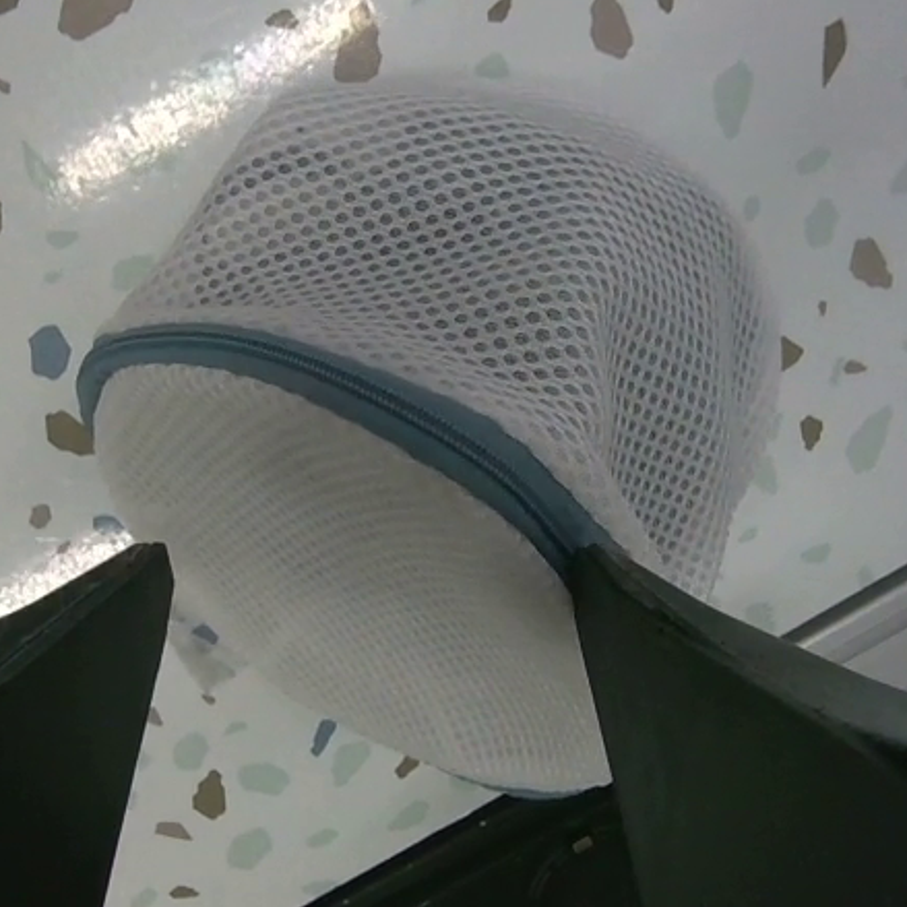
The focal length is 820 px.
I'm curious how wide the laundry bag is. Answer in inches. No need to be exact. 6
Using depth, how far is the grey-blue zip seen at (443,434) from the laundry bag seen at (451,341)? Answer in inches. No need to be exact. 1
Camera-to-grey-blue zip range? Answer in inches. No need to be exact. 5
